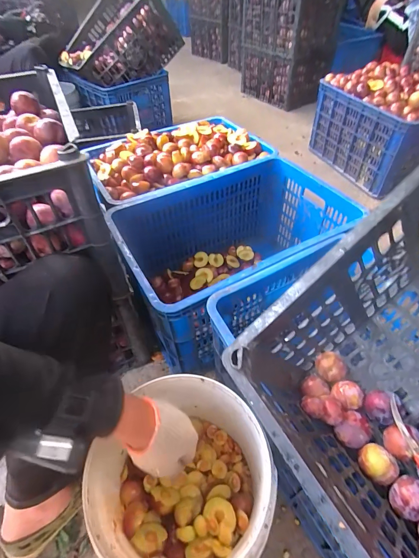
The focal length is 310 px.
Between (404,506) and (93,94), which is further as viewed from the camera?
(93,94)

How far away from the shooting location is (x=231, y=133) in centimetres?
97.6

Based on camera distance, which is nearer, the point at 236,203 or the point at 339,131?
the point at 236,203

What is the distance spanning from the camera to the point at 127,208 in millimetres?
752

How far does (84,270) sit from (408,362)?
20.81 inches

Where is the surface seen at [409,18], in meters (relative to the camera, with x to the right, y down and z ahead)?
(1.069, -1.393, 1.642)

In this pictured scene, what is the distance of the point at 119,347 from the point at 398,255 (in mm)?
599

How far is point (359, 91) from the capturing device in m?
1.19

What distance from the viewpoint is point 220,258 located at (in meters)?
0.98

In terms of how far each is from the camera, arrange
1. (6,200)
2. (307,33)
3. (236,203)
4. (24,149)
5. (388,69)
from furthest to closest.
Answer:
(307,33) → (388,69) → (236,203) → (24,149) → (6,200)

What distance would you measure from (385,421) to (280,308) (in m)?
0.26

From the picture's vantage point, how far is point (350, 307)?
468mm

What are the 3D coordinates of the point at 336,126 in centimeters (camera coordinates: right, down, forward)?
(54.3, -65.0, 131.4)

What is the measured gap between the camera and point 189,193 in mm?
807

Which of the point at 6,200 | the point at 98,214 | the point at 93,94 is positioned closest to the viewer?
the point at 6,200

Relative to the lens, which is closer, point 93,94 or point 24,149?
point 24,149

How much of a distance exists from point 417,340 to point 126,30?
1.52 m

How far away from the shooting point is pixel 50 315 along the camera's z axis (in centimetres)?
38.6

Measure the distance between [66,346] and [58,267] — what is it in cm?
10.7

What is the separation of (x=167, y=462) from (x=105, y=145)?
2.970ft

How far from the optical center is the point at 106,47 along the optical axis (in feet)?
4.11

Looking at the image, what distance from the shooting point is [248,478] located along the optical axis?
0.56m

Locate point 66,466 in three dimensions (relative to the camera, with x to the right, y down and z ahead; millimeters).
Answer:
(-154, 202, 331)
